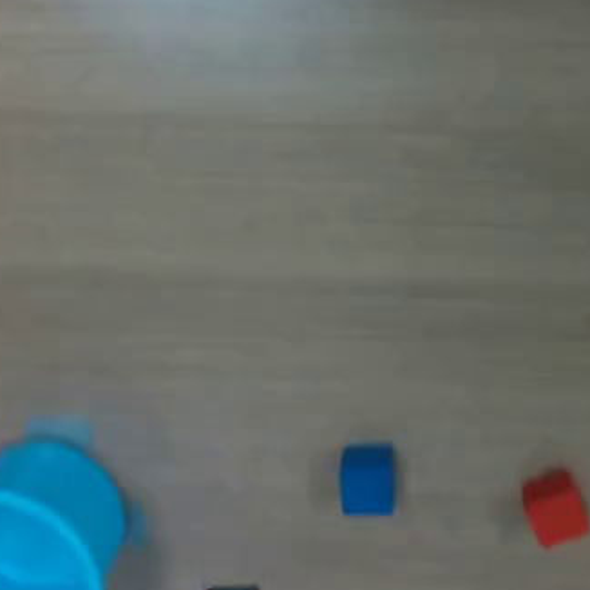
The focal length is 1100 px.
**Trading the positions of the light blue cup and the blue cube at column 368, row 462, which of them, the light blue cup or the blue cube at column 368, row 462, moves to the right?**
The light blue cup

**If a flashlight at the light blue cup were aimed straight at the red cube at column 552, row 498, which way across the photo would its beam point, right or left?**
Right

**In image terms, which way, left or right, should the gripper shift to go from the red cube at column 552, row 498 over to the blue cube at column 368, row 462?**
Left

